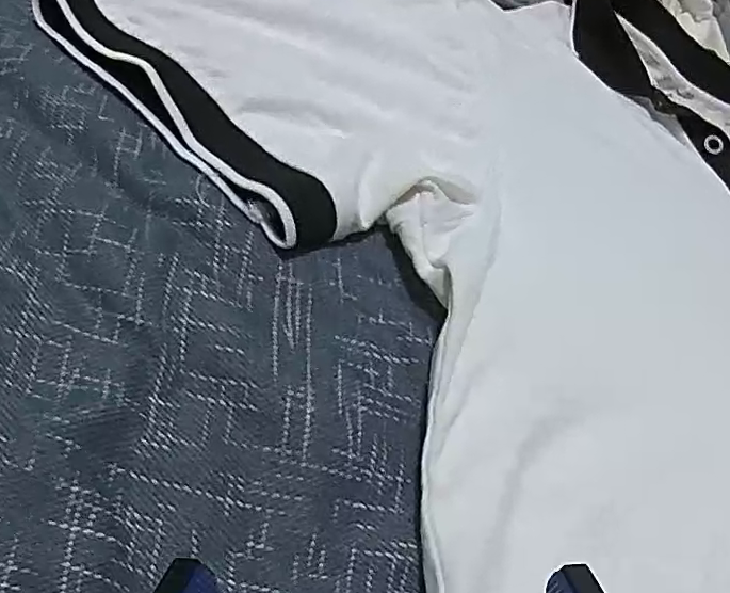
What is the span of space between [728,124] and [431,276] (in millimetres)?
325

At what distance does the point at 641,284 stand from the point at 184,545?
6.69 inches

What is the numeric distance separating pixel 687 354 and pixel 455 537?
0.121 meters

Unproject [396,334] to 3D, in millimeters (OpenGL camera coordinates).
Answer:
(8, -9, -157)

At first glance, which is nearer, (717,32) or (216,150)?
(216,150)

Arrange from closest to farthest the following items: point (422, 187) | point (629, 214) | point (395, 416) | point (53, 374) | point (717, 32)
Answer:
point (53, 374)
point (395, 416)
point (422, 187)
point (629, 214)
point (717, 32)

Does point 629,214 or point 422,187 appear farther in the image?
point 629,214

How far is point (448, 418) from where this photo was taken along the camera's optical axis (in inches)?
5.60

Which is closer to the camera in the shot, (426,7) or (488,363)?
(488,363)

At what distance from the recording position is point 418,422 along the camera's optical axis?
5.72 inches

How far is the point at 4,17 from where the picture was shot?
0.182m

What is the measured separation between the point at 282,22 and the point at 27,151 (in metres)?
0.112

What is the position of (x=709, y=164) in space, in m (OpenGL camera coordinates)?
(0.178, 0.074, -0.308)

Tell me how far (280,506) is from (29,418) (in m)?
0.051

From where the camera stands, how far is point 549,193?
0.220 metres

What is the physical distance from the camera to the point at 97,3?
184 millimetres

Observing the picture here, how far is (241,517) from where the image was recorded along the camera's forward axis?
0.380 ft

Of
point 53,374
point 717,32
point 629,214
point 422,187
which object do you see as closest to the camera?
point 53,374

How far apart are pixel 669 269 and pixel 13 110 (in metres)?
0.221

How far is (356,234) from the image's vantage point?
173 millimetres

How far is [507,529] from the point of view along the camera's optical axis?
5.21 inches

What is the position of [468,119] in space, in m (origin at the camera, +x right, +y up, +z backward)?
(0.036, 0.063, -0.226)

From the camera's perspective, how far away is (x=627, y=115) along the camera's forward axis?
294mm
